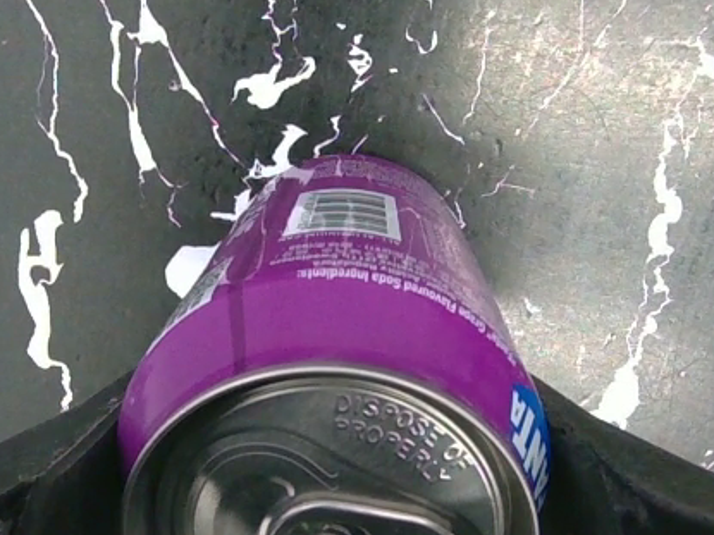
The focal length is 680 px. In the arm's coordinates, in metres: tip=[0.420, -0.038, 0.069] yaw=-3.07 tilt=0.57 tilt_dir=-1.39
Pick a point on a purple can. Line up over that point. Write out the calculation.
Purple can: pixel (332, 429)
Spot straight below the gripper: (337, 372)
Error right in the image ≈ 0.004 m
Error up in the image ≈ 0.021 m, ignoring height (the point only appears below the landing spot because of the viewpoint)
Image right, in the arm's axes = (cos(yaw), sin(yaw)) = (cos(-3.07), sin(-3.07)) = (-0.997, -0.072)
Image up, in the arm's axes = (-sin(yaw), cos(yaw)) = (0.072, -0.997)
Move = error right × image right + error up × image up = 0.004 × (-0.997, -0.072) + 0.021 × (0.072, -0.997) = (-0.002, -0.021) m
Goal = tip + move = (0.420, -0.038) + (-0.002, -0.021) = (0.418, -0.059) m
Distance to move = √((-0.002)² + (-0.021)²) = 0.021 m
Lined up before the move (within 0.02 m)? 0.021 ≥ 0.02, so no
